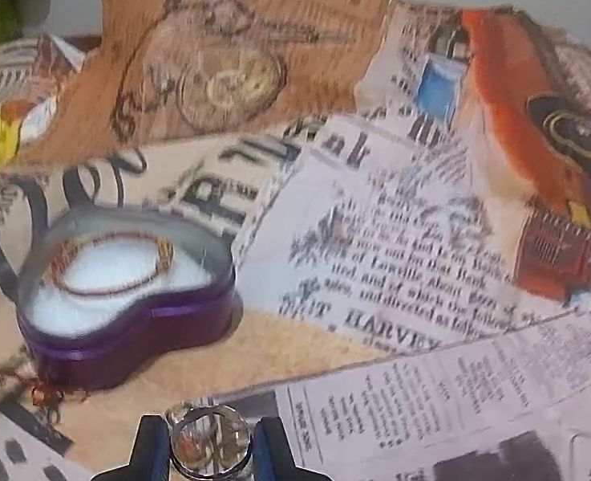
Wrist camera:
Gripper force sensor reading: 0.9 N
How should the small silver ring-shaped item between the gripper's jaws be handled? It should be held gently but securely so that it is neither bent nor dropped.
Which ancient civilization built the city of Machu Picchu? The Inca civilization
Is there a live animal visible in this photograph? No, there is no live animal visible in the photograph.
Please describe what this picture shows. The picture shows a gripper with dark jaws at a silver ring-shaped item, near a purple heart-shaped container with a reddish-brown loop on top, all over a fabric printed with newspaper text and vintage-style images.
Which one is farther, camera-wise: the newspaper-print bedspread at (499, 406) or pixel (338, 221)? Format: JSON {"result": "pixel (338, 221)"}
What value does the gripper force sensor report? The gripper force sensor reports 0.9 N.
